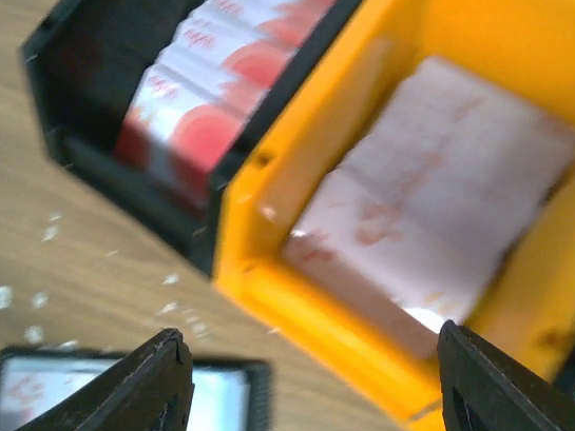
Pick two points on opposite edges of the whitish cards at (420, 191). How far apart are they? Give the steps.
Actual span ≈ 8.7 cm
Edge pixels: (355, 147), (507, 252)
Apparent span = √((507 - 355)² + (252 - 147)²) = 185 px
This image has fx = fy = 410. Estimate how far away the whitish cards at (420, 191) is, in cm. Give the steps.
Distance = focal length × actual span / apparent span = 410 × 8.7 / 185 = 19.3 cm
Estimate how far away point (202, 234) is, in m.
0.177
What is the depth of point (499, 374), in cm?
7.0
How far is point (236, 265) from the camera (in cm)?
17.5
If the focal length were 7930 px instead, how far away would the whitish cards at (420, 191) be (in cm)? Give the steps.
Distance = focal length × actual span / apparent span = 7930 × 8.7 / 185 = 372.9 cm
